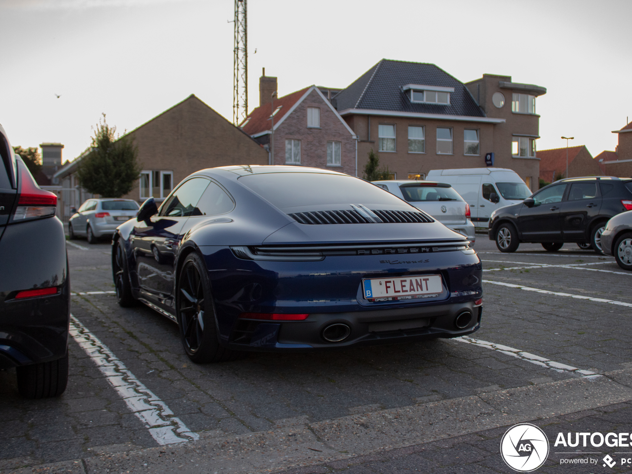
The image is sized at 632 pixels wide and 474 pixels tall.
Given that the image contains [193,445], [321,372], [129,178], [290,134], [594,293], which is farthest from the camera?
[290,134]

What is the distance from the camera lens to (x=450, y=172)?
24839mm

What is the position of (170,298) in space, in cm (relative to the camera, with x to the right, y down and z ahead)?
(-112, 47, 479)

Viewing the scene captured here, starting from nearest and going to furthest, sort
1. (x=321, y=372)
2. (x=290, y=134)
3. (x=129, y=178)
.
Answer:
1. (x=321, y=372)
2. (x=129, y=178)
3. (x=290, y=134)

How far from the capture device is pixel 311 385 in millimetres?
3774

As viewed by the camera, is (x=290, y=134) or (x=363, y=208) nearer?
(x=363, y=208)

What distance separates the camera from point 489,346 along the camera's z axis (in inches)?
184

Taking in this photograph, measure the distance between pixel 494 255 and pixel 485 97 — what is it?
35179mm

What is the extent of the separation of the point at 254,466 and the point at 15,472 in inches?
38.1

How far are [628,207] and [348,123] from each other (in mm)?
32271

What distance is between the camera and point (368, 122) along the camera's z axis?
139 feet

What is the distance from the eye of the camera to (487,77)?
149 feet

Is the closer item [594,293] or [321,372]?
[321,372]

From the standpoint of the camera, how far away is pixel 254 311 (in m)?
3.59

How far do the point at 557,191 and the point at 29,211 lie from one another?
39.6ft

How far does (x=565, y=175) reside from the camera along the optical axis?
7804 cm

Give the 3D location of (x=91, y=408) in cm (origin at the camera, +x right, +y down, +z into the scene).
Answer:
(-121, 93, 337)

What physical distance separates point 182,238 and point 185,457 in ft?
6.93

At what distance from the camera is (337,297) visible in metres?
3.52

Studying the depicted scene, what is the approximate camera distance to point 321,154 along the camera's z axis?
4106 centimetres

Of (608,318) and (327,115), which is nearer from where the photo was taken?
(608,318)

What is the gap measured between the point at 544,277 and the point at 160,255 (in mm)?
5701

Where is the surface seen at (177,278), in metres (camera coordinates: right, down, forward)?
(-0.99, 0.30, 4.46)
